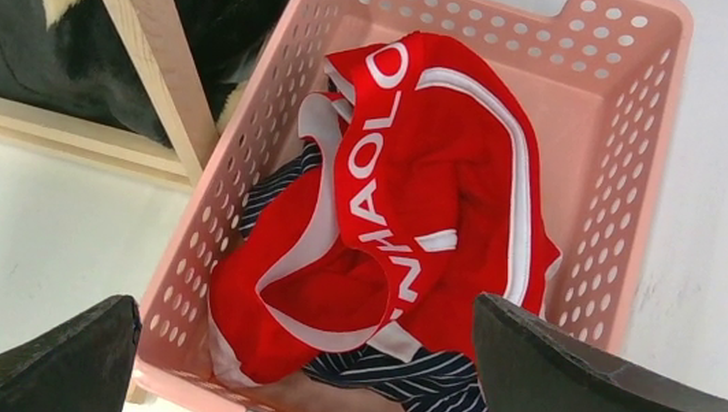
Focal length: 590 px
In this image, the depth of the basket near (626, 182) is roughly 33 centimeters.
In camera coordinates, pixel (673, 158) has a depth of 41 centimeters.
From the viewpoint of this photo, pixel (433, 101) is 28 centimeters away.
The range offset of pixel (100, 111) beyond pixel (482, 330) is 18 centimeters.
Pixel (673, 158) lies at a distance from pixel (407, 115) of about 22 centimeters.
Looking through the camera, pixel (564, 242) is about 37 centimeters away.
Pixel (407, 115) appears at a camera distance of 28 centimeters.
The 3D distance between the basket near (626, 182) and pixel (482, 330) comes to 22 centimeters.
